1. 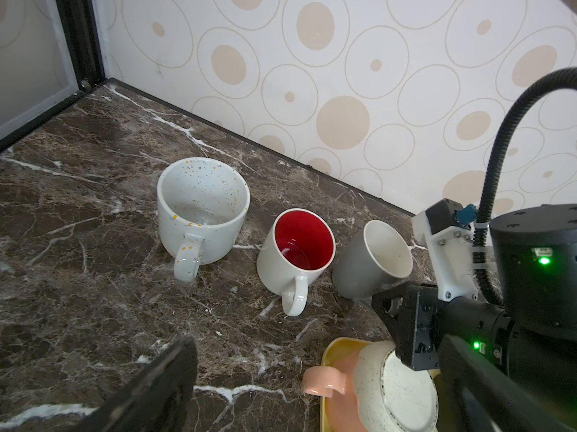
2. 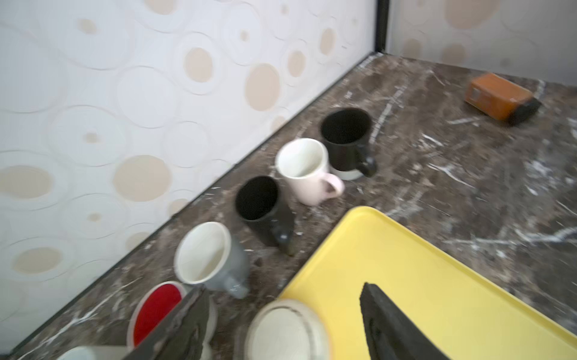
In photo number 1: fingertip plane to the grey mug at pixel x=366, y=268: 188 millimeters
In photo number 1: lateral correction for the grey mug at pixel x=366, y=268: 63 millimeters to the right
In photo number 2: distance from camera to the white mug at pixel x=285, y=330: 205 millimeters
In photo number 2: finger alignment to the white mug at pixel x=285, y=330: 1 millimeter to the right, then 131 millimeters down
